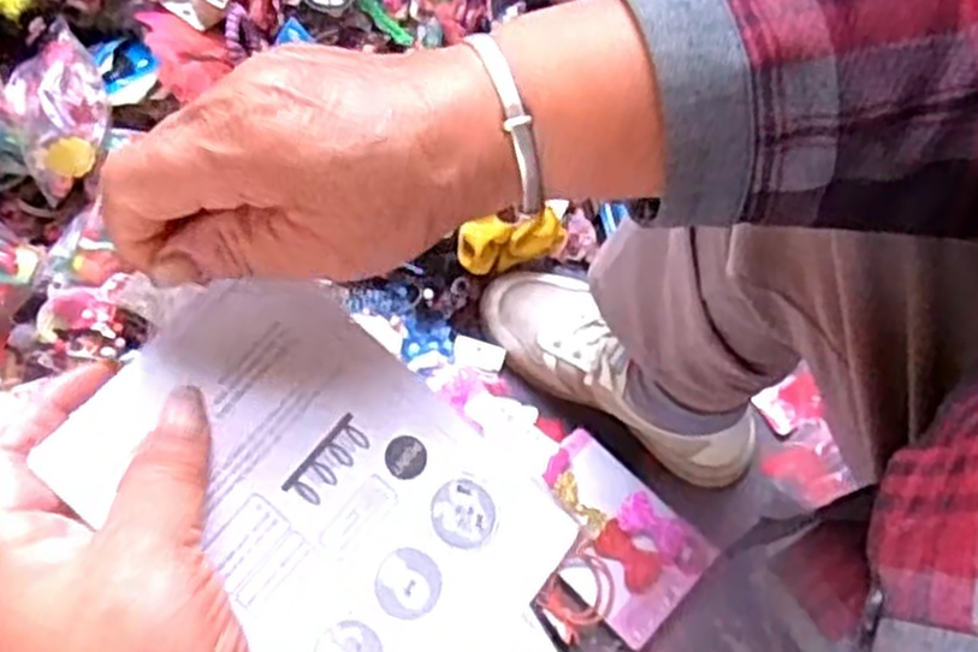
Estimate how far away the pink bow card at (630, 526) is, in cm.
72.7
